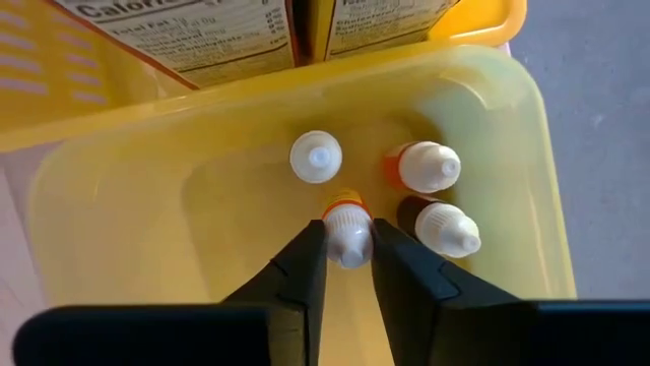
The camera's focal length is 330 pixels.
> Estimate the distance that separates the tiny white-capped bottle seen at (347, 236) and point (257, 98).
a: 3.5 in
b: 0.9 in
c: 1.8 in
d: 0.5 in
c
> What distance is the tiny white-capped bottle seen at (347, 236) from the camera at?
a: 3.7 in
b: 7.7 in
a
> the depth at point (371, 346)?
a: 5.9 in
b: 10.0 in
a
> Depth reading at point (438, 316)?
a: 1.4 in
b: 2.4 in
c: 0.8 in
b
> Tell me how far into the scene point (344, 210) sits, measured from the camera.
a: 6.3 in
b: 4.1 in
b
